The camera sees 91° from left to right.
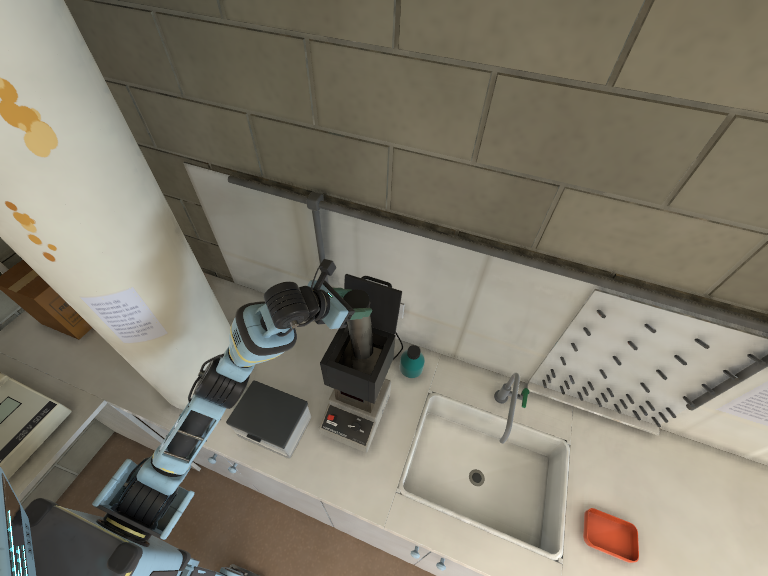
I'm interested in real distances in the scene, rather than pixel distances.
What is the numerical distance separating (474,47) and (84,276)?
887 millimetres

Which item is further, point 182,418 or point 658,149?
point 182,418

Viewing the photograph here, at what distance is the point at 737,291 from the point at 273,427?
124.8 cm

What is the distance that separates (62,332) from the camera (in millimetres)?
1488

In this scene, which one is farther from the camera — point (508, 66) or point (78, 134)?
point (508, 66)

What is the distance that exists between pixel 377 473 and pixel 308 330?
604 mm

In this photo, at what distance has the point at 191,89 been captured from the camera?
1.005 m

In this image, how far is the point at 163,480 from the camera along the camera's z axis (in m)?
0.863

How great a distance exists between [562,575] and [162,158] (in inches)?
68.70

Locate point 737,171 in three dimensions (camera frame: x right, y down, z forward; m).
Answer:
(0.642, -0.212, 0.689)

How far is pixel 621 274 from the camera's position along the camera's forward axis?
3.086 feet

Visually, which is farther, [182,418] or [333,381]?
[333,381]

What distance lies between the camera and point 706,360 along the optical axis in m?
1.013

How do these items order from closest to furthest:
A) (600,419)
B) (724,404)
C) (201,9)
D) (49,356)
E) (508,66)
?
(508,66) < (201,9) < (724,404) < (600,419) < (49,356)

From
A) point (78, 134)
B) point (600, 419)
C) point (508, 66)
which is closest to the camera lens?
point (78, 134)

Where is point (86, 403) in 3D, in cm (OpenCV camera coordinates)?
(-103.5, 40.2, 132.1)

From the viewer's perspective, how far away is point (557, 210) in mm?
875

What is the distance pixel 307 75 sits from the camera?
2.813ft

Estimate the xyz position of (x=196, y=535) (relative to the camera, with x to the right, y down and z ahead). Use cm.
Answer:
(-94.0, 124.1, 190.4)

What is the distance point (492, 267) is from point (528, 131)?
1.284ft

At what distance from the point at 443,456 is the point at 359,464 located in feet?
1.137

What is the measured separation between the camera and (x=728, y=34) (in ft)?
1.859

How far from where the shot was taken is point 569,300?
1048mm
